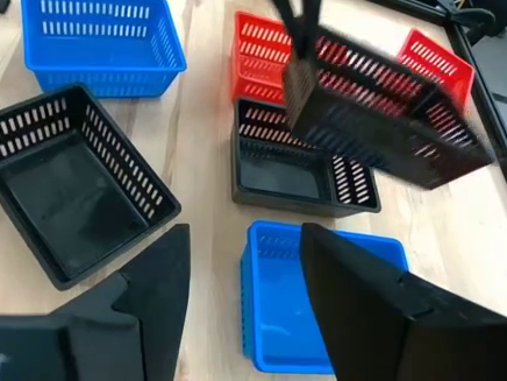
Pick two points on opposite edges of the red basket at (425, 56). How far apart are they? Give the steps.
Physical span ~ 11.6 cm
Opposite edges: (407, 40), (469, 91)
Apparent span = sqrt((469 - 407)**2 + (91 - 40)**2) = 80 px
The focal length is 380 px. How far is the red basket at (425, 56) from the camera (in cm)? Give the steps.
Depth = focal length * physical span / apparent span = 380 * 11.6 / 80 = 55.1 cm
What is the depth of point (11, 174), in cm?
33.5
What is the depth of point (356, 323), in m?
0.075
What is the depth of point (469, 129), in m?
0.288
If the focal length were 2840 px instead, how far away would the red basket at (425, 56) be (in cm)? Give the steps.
Depth = focal length * physical span / apparent span = 2840 * 11.6 / 80 = 411.8 cm
